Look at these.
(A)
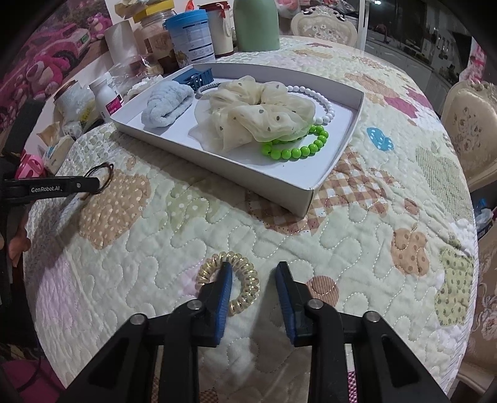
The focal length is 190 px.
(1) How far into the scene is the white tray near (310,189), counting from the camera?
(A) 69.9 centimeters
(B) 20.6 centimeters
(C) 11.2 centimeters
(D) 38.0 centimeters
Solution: (C)
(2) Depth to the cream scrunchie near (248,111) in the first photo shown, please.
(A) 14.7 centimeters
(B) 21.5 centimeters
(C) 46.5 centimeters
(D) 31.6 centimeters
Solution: (A)
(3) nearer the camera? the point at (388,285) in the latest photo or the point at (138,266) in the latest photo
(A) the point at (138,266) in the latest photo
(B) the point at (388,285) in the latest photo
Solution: (B)
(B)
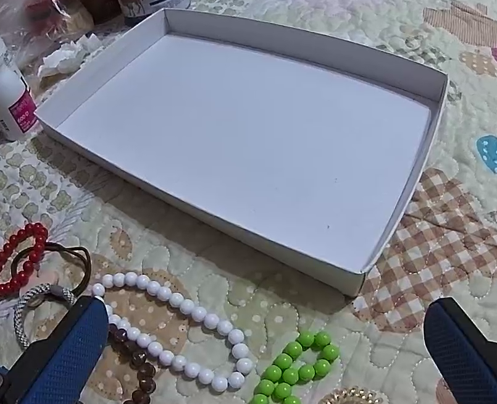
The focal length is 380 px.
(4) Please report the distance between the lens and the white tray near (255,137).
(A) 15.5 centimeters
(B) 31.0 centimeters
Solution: (B)
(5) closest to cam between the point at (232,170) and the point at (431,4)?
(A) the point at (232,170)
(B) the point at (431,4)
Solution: (A)
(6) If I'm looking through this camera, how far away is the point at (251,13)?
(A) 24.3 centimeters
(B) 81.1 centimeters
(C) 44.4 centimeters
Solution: (C)
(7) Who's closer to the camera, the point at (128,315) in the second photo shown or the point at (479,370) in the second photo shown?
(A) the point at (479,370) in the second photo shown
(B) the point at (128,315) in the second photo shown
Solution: (A)
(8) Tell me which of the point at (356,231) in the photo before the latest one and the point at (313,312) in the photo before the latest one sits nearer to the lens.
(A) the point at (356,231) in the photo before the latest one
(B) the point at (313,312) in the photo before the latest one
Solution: (B)
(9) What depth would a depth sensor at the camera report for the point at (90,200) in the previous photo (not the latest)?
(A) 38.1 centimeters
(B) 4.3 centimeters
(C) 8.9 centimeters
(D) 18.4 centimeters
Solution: (D)
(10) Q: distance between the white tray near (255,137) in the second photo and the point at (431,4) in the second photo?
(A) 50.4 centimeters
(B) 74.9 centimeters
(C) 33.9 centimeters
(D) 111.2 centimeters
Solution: (C)
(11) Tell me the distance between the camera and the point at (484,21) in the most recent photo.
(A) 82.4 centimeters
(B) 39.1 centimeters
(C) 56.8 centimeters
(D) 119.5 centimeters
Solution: (B)
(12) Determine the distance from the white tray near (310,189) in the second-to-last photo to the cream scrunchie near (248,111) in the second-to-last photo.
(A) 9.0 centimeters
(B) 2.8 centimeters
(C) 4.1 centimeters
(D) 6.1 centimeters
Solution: (A)
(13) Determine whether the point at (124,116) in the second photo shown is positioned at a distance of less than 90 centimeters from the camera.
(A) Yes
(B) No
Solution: (A)
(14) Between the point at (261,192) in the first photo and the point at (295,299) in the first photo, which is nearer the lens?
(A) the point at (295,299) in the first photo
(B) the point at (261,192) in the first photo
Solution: (A)
